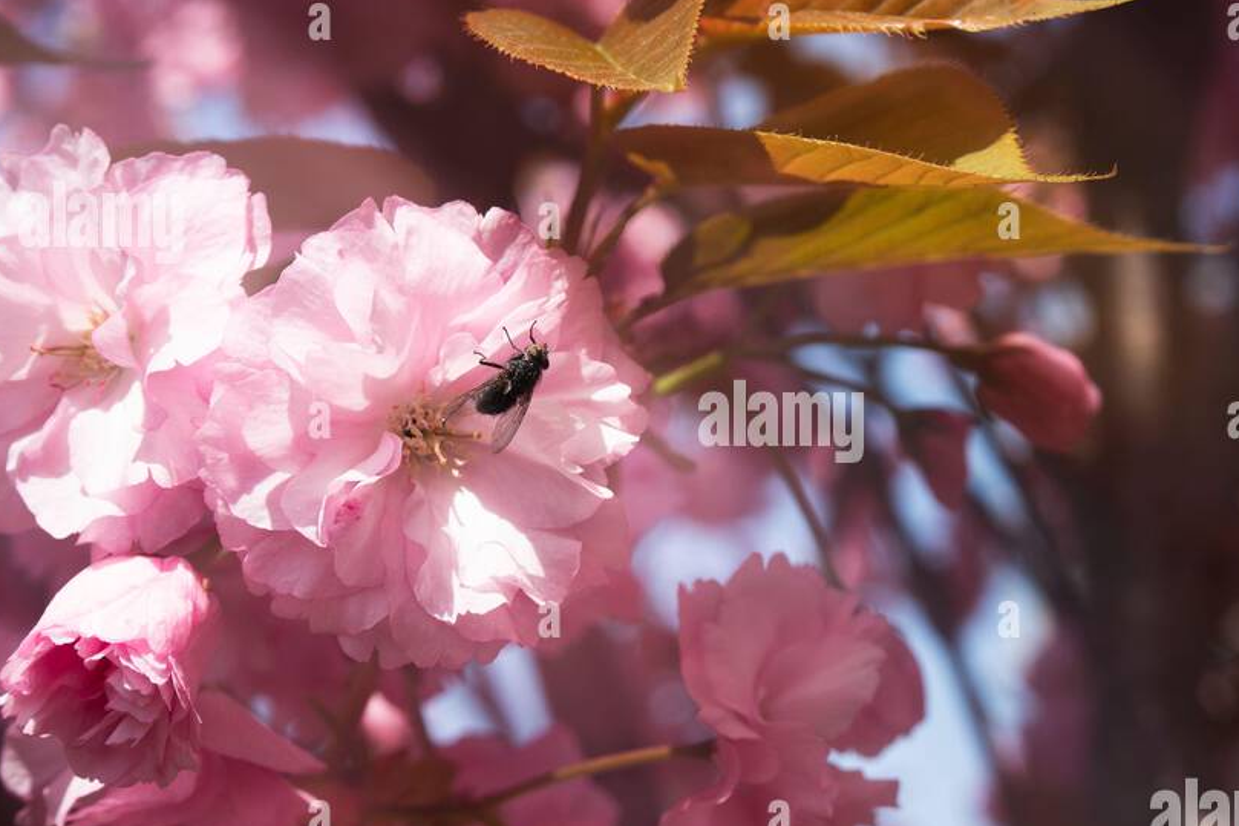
From the pink cherry blossom at [408, 443] to the green leaf at [879, 236] it is 5 centimeters.
From the fly on flower at [509, 388] to the cluster of pink blossoms at [369, 566] it is 2 centimeters.
The width across the pink cherry blossom at [408, 443] works out to 4 centimeters.
